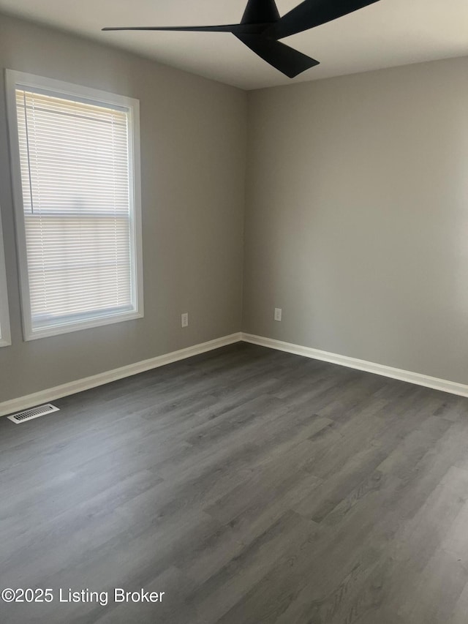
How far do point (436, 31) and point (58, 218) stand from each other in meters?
2.66

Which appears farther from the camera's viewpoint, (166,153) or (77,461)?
(166,153)

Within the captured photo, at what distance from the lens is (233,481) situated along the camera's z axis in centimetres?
239

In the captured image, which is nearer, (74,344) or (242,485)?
(242,485)

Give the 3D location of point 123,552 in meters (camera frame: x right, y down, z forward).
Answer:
(-0.44, 0.96, 1.89)

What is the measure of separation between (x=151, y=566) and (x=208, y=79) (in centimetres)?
376

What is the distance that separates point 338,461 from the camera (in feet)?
8.54

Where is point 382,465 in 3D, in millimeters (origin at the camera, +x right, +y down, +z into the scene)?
(811, 841, 2580)

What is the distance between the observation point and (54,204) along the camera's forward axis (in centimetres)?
316

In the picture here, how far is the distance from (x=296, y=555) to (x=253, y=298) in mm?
3143

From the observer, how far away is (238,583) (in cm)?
175

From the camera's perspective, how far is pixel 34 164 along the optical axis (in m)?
3.01

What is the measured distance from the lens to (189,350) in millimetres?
4391

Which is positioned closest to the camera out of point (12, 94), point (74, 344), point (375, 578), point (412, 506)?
point (375, 578)

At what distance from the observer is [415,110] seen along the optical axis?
3555mm

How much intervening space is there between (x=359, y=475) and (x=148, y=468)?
1.11 m

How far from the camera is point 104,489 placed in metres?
2.31

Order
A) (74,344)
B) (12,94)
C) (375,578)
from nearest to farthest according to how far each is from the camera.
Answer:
1. (375,578)
2. (12,94)
3. (74,344)

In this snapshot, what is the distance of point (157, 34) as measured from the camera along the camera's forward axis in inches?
118

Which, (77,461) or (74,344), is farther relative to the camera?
(74,344)

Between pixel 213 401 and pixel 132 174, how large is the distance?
1.82m

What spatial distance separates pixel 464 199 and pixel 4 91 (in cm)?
315

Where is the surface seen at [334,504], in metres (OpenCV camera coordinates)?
(0.48, 0.91, 2.24)
